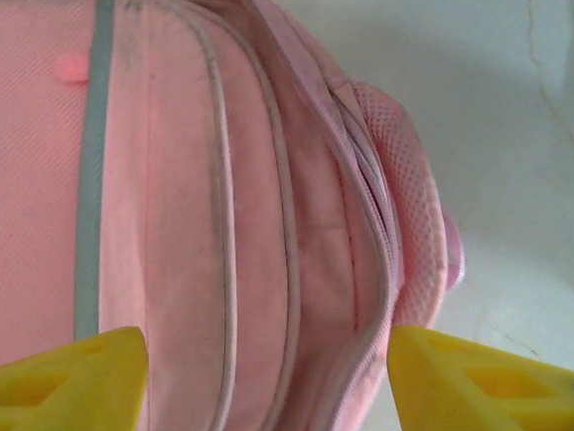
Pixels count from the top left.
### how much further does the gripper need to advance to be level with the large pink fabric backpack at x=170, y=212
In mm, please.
70 millimeters

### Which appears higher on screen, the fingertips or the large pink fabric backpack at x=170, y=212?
the large pink fabric backpack at x=170, y=212

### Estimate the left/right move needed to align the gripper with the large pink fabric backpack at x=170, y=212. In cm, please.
3.8 centimeters to the left

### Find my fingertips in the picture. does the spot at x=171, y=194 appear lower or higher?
higher

